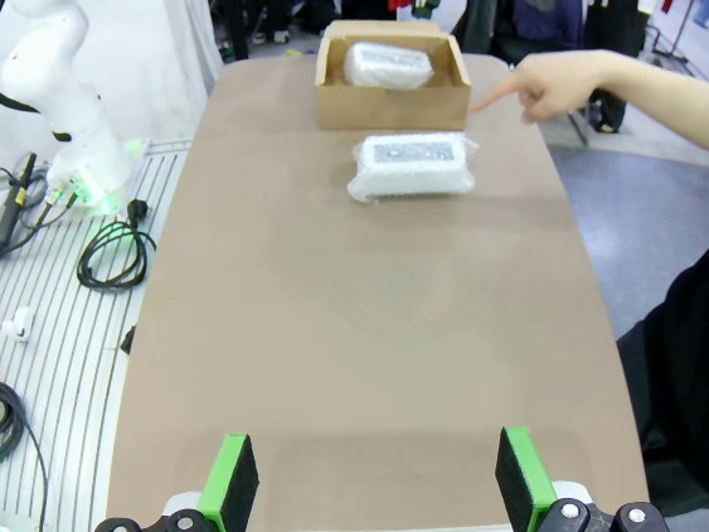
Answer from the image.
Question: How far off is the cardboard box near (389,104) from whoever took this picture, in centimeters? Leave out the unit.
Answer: 66.8

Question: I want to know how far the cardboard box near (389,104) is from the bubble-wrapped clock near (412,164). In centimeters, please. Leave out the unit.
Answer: 15.4

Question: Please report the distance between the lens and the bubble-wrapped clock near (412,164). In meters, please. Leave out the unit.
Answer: 0.589

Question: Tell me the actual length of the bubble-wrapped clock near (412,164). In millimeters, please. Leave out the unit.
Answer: 151

